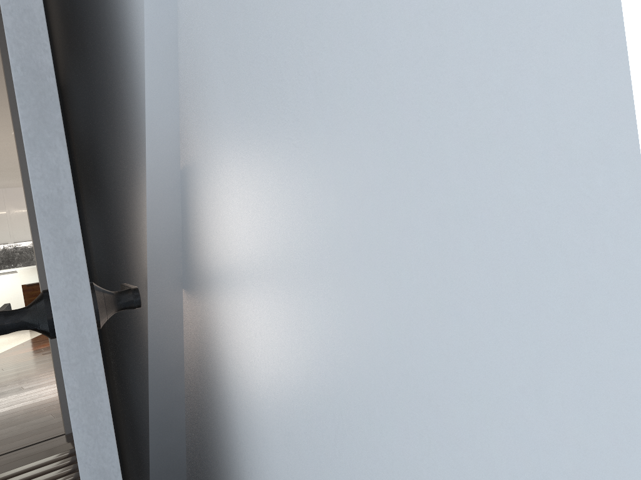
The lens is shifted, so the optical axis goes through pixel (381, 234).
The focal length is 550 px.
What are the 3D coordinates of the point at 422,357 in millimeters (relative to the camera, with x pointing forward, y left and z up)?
(303, -23, -68)

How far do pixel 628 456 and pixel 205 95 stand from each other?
1.80 ft

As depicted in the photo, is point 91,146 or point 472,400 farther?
point 91,146

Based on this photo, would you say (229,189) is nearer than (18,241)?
Yes

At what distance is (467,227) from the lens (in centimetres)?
25

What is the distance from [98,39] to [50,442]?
3094 mm

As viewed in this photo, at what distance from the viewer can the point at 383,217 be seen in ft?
1.04

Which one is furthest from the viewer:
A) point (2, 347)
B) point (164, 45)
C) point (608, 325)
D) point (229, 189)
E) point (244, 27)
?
point (2, 347)

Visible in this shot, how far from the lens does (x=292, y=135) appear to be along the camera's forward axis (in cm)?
41

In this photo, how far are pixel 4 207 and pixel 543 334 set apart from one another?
12.2 m

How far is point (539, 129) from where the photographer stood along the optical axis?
8.2 inches

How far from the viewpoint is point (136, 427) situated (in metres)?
1.14

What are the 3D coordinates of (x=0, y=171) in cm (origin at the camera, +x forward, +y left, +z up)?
(840, 580, 96)

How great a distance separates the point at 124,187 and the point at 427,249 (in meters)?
0.74

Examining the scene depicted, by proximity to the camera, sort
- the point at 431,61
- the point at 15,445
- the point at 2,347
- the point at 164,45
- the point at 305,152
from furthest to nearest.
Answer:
the point at 2,347 → the point at 15,445 → the point at 164,45 → the point at 305,152 → the point at 431,61

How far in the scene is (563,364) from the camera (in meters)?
0.22

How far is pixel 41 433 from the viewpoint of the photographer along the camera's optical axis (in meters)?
3.35

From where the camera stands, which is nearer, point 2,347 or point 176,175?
point 176,175

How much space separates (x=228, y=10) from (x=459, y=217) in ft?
1.16

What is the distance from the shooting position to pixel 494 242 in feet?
0.78

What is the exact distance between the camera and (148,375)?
95 cm

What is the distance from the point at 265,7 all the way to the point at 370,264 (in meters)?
0.23

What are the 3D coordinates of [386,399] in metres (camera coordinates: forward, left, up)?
(0.35, 0.00, -0.10)
